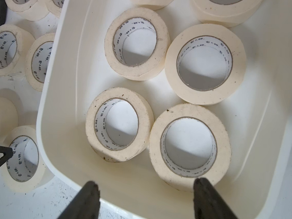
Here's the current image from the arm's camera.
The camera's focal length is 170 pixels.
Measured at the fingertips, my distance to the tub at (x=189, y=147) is 21.0 cm.
